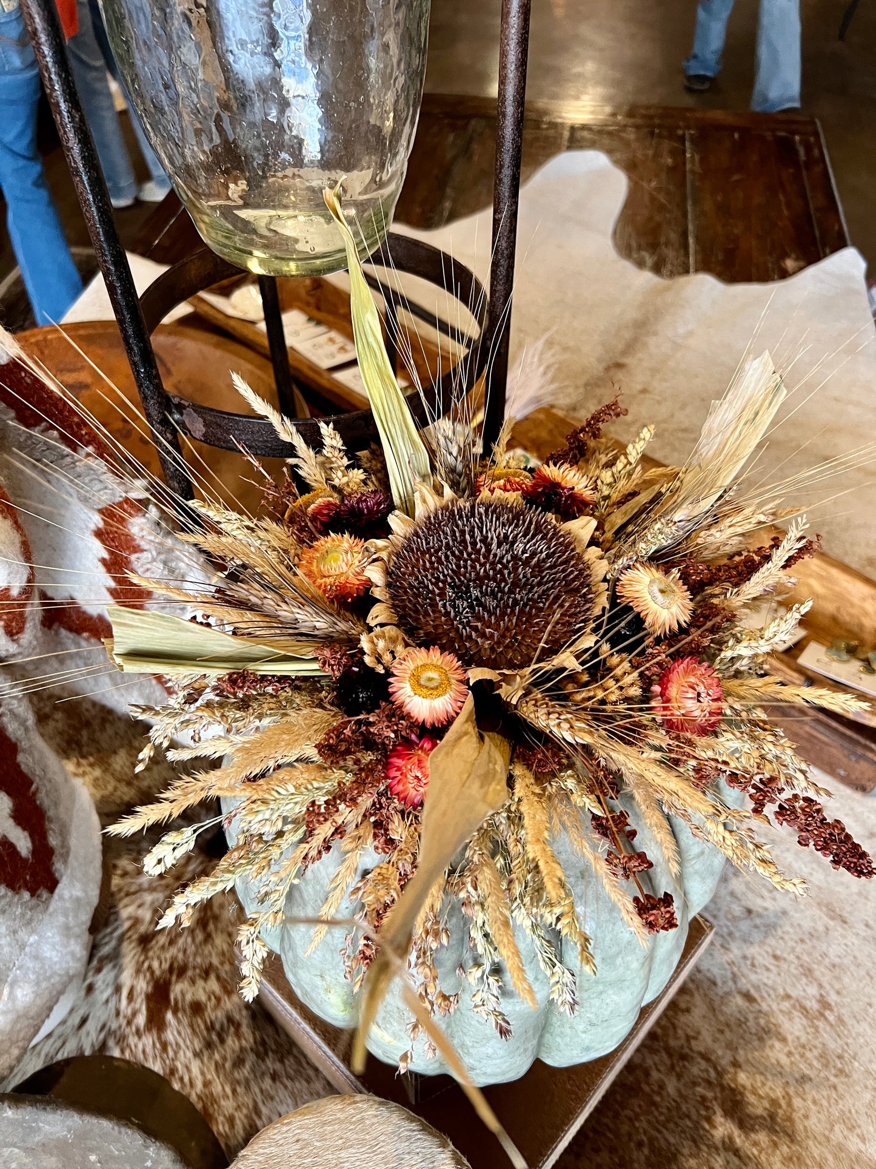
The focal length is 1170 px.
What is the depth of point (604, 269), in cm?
160.5
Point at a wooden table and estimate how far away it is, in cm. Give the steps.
Position in the image: (667, 171)
Endpoints: (171, 194), (836, 194)
Apparent size = 836 - 171 = 665 px
Actual size: about 100.3 cm
Distance = focal length * actual size / apparent size = 1170 * 100.3 / 665 = 176.5 cm
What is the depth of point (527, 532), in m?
0.647
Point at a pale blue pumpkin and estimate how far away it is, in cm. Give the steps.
Position in the image: (529, 1026)
Endpoints: (298, 995), (684, 939)
Apparent size = sqrt((684 - 298)^2 + (995 - 939)^2) = 390 px
Actual size: about 23.0 cm
Distance = focal length * actual size / apparent size = 1170 * 23.0 / 390 = 69.0 cm
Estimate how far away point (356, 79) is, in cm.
67.9
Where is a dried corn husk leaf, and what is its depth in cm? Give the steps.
Position in the image: (439, 838)
Endpoints: (351, 1059), (471, 698)
Apparent size = sqrt((471 - 351)^2 + (1059 - 698)^2) = 380 px
Actual size: about 17.1 cm
Distance = focal length * actual size / apparent size = 1170 * 17.1 / 380 = 52.6 cm
